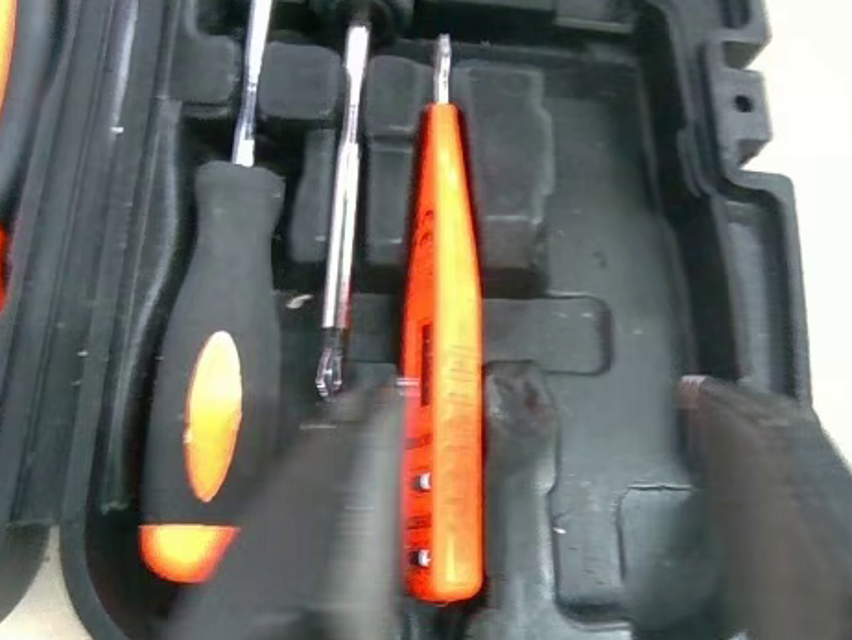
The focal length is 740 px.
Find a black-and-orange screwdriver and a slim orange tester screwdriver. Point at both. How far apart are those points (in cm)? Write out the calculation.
Black-and-orange screwdriver: pixel (205, 419), depth ~ 13.5 cm
Slim orange tester screwdriver: pixel (443, 343), depth ~ 14.8 cm
Difference across the image ~ 4.5 cm
Depth difference = 14.8 - 13.5 = 1.3 cm
Straight-line distance = sqrt(difference across the image**2 + depth difference**2) = sqrt(4.5**2 + 1.3**2) = 4.7 cm
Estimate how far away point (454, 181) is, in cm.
16.1
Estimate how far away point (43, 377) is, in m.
0.132
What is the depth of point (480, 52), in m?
0.190
